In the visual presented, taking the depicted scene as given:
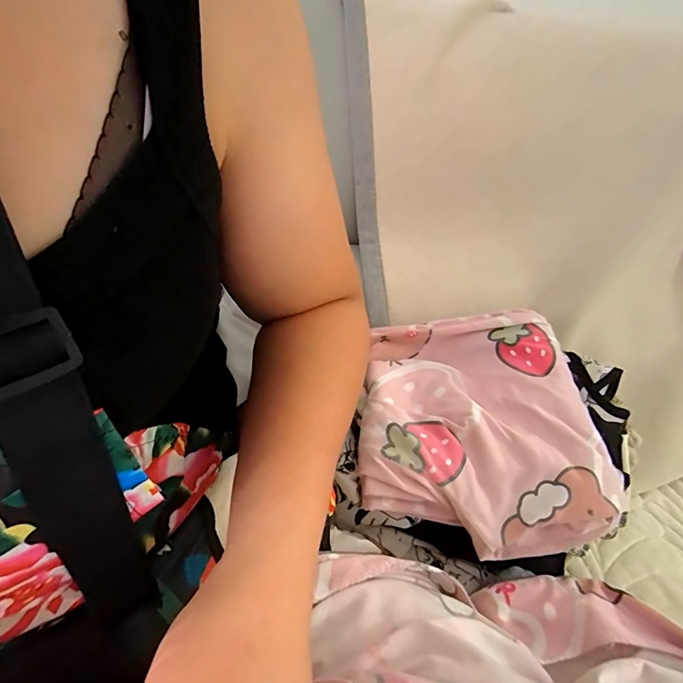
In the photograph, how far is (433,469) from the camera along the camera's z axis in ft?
1.01

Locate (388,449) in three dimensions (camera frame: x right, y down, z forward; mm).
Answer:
(38, 88, 317)

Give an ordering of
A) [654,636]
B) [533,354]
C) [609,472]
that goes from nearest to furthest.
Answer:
[654,636], [609,472], [533,354]

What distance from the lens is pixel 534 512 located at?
0.30 metres

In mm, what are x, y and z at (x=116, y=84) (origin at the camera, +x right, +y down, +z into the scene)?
(-69, -79, 119)

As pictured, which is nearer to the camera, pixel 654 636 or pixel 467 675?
pixel 467 675

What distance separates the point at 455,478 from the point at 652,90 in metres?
0.55

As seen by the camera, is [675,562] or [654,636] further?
[675,562]

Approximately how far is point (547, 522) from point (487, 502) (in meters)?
0.04

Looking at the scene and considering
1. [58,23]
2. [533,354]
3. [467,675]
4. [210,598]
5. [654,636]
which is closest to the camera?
[58,23]

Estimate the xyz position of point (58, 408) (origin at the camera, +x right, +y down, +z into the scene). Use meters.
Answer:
(-0.090, 0.021, 0.123)

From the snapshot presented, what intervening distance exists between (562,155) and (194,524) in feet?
1.56

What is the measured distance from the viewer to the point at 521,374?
357 mm

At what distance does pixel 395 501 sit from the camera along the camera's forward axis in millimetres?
315

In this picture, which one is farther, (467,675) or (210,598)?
(467,675)

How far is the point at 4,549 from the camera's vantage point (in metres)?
0.13

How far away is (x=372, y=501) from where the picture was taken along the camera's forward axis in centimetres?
31.5

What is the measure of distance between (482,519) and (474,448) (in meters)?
0.05

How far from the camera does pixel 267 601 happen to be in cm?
13.8

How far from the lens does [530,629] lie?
28.1 centimetres

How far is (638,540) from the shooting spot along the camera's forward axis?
38.7 centimetres

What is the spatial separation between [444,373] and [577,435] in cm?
12.2

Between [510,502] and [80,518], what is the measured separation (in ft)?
0.96
